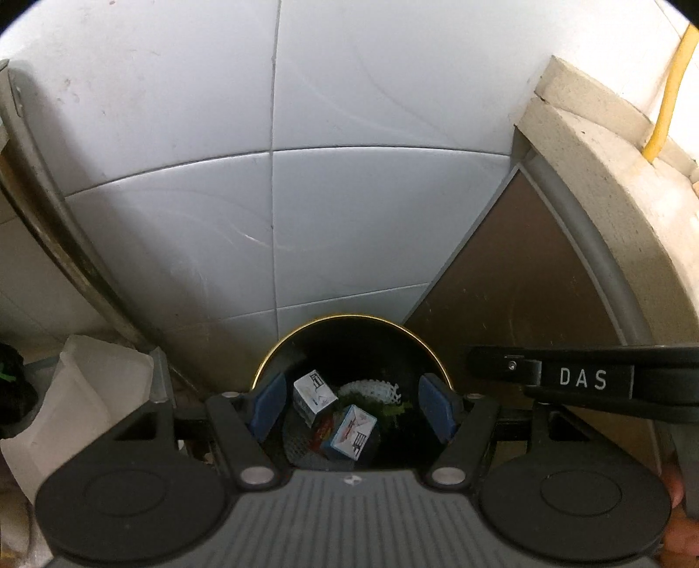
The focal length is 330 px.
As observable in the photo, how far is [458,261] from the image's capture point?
0.42 metres

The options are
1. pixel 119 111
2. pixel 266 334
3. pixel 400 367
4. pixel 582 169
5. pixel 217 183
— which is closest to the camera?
pixel 119 111

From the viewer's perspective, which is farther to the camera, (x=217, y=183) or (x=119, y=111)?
(x=217, y=183)

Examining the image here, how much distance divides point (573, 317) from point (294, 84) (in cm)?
28.9

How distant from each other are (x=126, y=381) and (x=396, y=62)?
40.1 centimetres

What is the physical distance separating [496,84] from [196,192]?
0.866ft

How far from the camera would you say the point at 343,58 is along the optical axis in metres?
0.17

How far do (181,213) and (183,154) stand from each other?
0.06m

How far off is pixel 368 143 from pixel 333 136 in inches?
1.19

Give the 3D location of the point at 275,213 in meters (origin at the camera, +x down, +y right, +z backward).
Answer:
(-0.078, -0.071, -0.287)

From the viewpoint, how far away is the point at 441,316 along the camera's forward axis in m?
0.49

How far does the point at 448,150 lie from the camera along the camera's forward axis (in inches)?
10.35

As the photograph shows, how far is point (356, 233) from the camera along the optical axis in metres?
0.34

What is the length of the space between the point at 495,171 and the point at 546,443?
30.0 cm

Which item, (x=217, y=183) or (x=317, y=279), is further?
(x=317, y=279)

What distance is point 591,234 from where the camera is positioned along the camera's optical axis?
19.4 centimetres

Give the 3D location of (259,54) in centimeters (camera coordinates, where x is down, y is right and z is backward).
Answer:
(-15.5, -5.9, -15.8)

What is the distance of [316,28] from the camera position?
5.89 inches

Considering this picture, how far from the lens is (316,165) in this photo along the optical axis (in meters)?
0.25

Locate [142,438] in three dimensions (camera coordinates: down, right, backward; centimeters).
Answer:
(4.1, -6.1, -7.3)

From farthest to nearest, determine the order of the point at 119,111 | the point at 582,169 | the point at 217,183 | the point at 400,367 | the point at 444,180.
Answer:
the point at 400,367
the point at 444,180
the point at 217,183
the point at 582,169
the point at 119,111

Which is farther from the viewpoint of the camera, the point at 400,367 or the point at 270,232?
the point at 400,367

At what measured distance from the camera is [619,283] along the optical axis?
17.0cm
